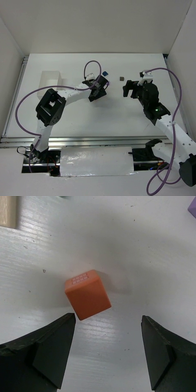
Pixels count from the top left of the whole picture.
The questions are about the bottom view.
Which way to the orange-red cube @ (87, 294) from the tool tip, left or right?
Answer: left
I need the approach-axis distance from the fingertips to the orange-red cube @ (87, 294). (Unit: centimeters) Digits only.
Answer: 0.6
